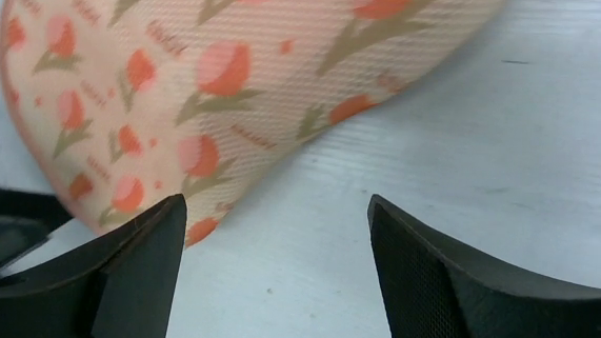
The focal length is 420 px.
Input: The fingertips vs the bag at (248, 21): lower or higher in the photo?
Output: In the photo, the fingertips appear lower than the bag at (248, 21).
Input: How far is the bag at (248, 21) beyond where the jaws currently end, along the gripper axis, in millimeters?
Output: 68 millimeters more.
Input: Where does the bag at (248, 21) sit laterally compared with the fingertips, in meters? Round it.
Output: From here, 0.01 meters to the left.
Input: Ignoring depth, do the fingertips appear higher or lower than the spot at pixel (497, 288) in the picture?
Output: In the picture, the fingertips appear higher than the spot at pixel (497, 288).
